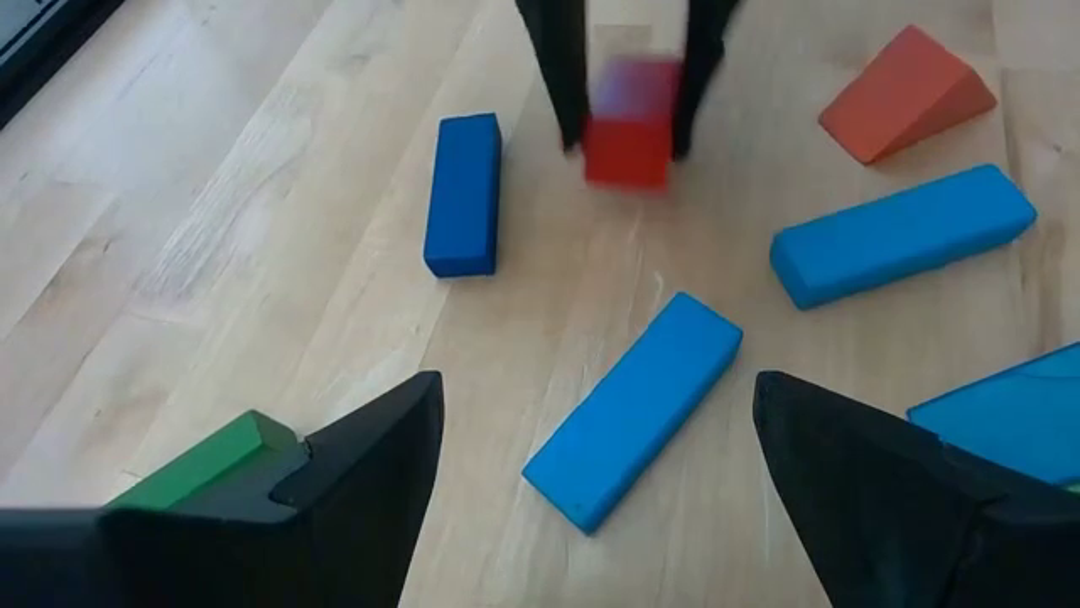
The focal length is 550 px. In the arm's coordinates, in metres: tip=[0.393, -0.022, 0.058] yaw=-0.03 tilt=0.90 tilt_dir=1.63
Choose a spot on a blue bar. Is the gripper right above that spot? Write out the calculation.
Blue bar: at (635, 407)
Where the gripper would land: (601, 472)
Gap right in the image ≈ 0.011 m
Gap up in the image ≈ 0.018 m
Image right, in the arm's axes = (cos(yaw), sin(yaw)) = (cos(-0.03), sin(-0.03)) = (1.000, -0.030)
Image up, in the arm's axes = (-sin(yaw), cos(yaw)) = (0.030, 1.000)
Move = gap right * image right + gap up * image up = 0.011 * (1.000, -0.030) + 0.018 * (0.030, 1.000) = (0.012, 0.018) m
Target = tip + move = (0.393, -0.022) + (0.012, 0.018) = (0.405, -0.004) m
Distance to move = sqrt(0.012^2 + 0.018^2) = 0.022 m
Lined up (within 0.02 m)? 0.022 >= 0.02, so no
